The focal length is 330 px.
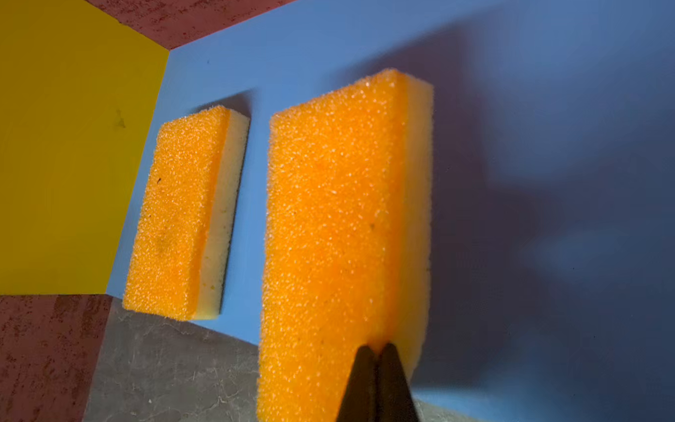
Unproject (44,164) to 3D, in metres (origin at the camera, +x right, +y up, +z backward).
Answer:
(-0.202, 0.032, -0.253)

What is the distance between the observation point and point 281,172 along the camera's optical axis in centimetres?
13.5

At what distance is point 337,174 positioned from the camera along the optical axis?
0.359ft

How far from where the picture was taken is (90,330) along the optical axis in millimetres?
617

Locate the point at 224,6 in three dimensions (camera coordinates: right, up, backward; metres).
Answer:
(-0.172, 0.297, -0.510)

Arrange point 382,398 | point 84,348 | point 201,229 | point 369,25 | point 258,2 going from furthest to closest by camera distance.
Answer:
point 84,348
point 258,2
point 201,229
point 369,25
point 382,398

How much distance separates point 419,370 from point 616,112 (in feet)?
0.371

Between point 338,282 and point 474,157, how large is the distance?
7.4cm

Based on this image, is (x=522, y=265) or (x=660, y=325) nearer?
(x=660, y=325)

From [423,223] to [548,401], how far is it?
68 mm

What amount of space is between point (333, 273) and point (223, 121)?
0.140 metres

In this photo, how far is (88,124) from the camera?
27.0 centimetres

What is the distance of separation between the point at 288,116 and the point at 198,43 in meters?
0.202

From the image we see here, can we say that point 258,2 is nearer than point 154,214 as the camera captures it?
No

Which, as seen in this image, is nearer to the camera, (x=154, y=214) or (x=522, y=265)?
(x=522, y=265)

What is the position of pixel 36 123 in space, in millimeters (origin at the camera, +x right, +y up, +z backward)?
(-205, 58, -247)

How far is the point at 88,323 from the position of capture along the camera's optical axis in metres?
0.615

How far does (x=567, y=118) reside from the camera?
11.2cm

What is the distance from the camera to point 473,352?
0.122 meters

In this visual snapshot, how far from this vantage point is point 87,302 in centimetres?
61.2

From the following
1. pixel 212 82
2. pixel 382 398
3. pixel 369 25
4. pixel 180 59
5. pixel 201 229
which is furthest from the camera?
pixel 180 59

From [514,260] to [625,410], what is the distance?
4.8 centimetres

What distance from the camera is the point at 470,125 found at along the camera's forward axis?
135 millimetres
